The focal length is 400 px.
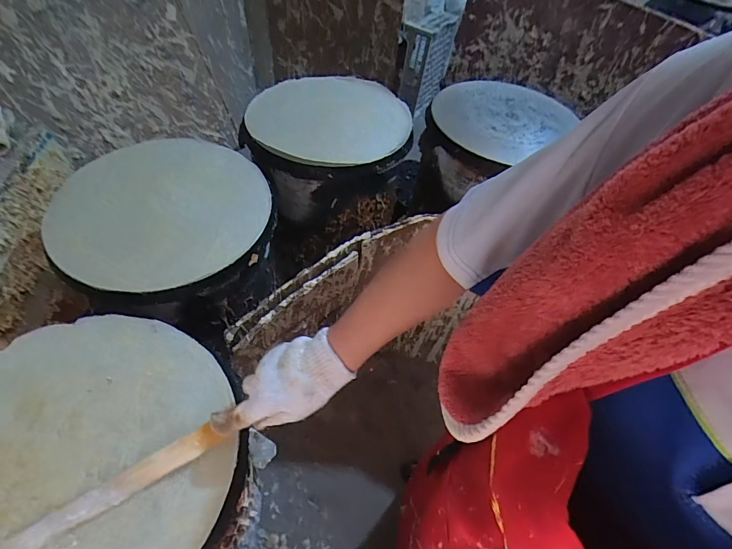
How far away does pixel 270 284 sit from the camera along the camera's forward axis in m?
0.901

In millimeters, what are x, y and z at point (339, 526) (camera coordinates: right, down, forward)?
(-85, 777, 1197)

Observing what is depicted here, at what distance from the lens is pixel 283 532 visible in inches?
45.59

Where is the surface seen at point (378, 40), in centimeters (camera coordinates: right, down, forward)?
(5.0, -105.6, 183.7)

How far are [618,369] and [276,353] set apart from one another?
1.172 ft

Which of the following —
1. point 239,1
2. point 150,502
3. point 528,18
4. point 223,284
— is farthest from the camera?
point 239,1

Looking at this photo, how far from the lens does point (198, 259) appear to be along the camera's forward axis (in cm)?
65.5

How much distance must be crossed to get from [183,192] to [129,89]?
0.794 metres

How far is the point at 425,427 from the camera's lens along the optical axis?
1444mm

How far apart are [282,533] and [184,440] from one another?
906 millimetres

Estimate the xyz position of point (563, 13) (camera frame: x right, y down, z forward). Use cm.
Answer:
(64.2, -85.1, 135.7)

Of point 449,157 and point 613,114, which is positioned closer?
point 613,114

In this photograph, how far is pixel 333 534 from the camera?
1.179m

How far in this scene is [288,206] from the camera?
3.204 ft

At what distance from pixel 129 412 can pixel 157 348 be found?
9.5cm

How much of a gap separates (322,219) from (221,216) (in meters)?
0.306

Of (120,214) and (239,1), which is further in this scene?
(239,1)

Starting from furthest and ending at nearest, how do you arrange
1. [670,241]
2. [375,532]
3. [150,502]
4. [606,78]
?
[606,78]
[375,532]
[150,502]
[670,241]

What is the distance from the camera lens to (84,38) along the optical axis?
45.97 inches

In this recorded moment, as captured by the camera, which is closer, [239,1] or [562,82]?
[562,82]

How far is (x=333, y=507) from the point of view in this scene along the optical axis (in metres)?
1.233

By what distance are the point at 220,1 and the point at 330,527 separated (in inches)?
83.57

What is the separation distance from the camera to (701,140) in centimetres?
16.5
